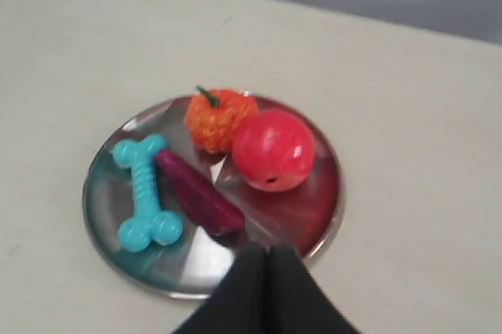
estimated width of the red apple toy at 273,142 ... 80 millimeters
range to the bone at 151,225 ... 453 millimeters
